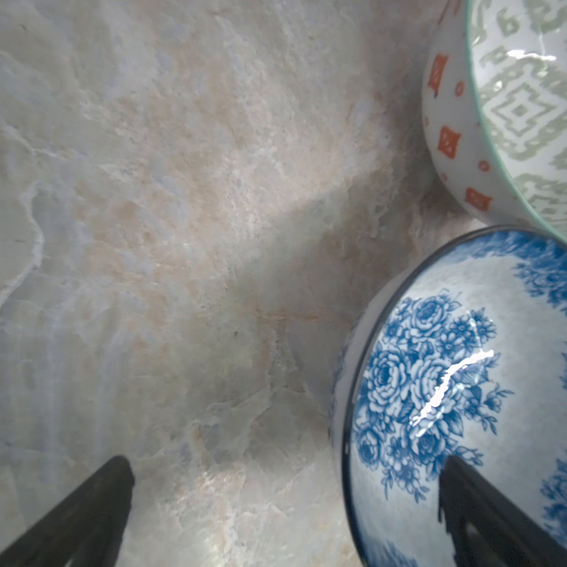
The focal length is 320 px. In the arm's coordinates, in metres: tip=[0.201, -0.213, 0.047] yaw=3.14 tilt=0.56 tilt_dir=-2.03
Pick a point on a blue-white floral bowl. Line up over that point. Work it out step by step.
Blue-white floral bowl: pixel (487, 369)
Spot straight below the gripper: (257, 423)
Offset right in the picture ~ 0.104 m
Offset up in the picture ~ 0.018 m
Picture right, in the arm's axes = (cos(yaw), sin(yaw)) = (cos(3.14), sin(3.14)) = (-1.000, 0.002)
Picture up, in the arm's axes = (-sin(yaw), cos(yaw)) = (-0.002, -1.000)
Move = offset right * picture right + offset up * picture up = 0.104 * (-1.000, 0.002) + 0.018 * (-0.002, -1.000) = (-0.104, -0.018) m
Target = tip + move = (0.201, -0.213) + (-0.104, -0.018) = (0.097, -0.231) m
Length of the move = sqrt((-0.104)**2 + (-0.018)**2) = 0.106 m
Already lined up (within 0.02 m)? 0.106 >= 0.02, so no
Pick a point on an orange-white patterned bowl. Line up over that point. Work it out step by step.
Orange-white patterned bowl: pixel (562, 89)
Spot straight below the gripper: (257, 423)
Offset right in the picture ~ 0.146 m
Offset up in the picture ~ 0.143 m
Picture right, in the arm's axes = (cos(yaw), sin(yaw)) = (cos(3.14), sin(3.14)) = (-1.000, 0.002)
Picture up, in the arm's axes = (-sin(yaw), cos(yaw)) = (-0.002, -1.000)
Move = offset right * picture right + offset up * picture up = 0.146 * (-1.000, 0.002) + 0.143 * (-0.002, -1.000) = (-0.146, -0.143) m
Target = tip + move = (0.201, -0.213) + (-0.146, -0.143) = (0.055, -0.356) m
Length of the move = sqrt((-0.146)**2 + (-0.143)**2) = 0.204 m
Already lined up (within 0.02 m)? 0.204 >= 0.02, so no
